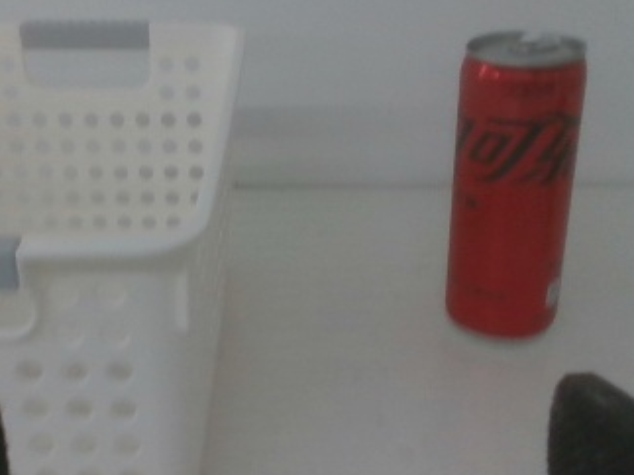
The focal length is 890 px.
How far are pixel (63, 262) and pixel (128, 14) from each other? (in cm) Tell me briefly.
About 35cm.
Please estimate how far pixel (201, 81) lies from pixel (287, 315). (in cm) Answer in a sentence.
My estimate is 14cm.
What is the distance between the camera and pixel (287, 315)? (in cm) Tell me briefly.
About 48cm.
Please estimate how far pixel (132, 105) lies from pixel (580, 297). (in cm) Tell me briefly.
About 27cm, straight-line.
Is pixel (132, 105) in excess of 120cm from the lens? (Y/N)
N.
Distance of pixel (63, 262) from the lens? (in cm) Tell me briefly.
Close to 26cm.
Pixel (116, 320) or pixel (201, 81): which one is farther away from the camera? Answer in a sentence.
Pixel (201, 81) is further.
